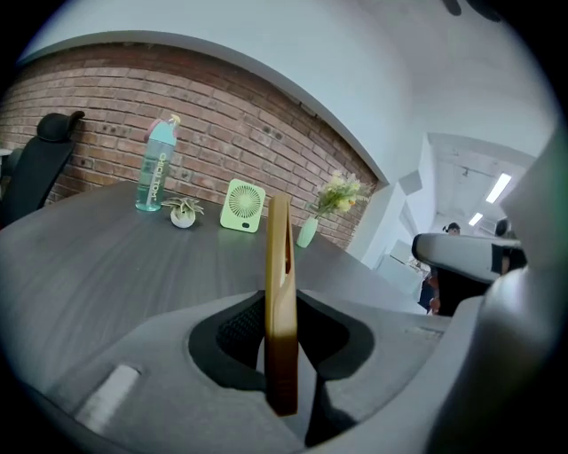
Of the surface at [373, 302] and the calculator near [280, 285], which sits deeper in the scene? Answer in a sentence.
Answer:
My answer is the surface at [373, 302].
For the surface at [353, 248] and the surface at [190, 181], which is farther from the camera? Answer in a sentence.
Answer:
The surface at [353, 248] is deeper.
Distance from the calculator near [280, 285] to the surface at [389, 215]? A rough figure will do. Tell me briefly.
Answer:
1437 millimeters or so.
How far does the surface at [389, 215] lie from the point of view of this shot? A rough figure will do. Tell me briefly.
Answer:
Around 1084 millimeters.
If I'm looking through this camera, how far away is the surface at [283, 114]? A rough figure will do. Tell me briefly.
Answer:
About 587 millimeters from the camera.
